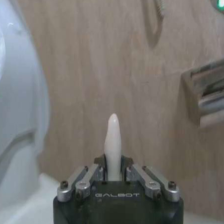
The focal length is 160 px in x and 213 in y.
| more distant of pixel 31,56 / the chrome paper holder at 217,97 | The chrome paper holder at 217,97. |
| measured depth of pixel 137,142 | 0.579 m. |
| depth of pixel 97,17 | 0.581 m. |
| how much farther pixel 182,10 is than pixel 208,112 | 0.076 m. |
